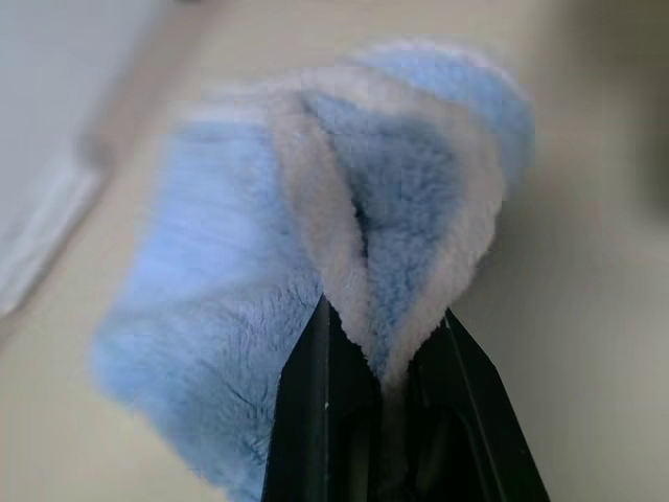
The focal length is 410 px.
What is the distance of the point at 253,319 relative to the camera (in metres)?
0.095

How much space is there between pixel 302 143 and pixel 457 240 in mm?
41

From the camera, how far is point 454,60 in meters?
0.091

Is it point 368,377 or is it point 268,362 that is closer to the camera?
point 368,377

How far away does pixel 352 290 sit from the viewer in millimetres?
69

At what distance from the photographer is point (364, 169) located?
0.264 feet

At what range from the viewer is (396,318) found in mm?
67

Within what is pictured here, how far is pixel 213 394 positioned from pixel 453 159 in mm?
70

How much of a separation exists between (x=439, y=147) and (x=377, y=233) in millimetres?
21

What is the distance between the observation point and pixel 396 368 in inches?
2.60

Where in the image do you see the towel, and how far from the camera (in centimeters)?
[262, 241], 10.3 centimeters

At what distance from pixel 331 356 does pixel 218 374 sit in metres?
0.040

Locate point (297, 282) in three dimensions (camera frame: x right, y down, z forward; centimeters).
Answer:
(-0.7, 0.7, 9.2)

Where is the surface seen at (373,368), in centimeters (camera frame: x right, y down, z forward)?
(0.7, 1.9, 6.6)

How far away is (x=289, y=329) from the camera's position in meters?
0.088

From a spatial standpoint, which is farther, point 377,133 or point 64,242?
point 64,242

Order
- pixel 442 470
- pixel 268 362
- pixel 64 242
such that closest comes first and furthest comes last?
pixel 442 470 < pixel 268 362 < pixel 64 242

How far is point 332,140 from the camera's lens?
87 mm
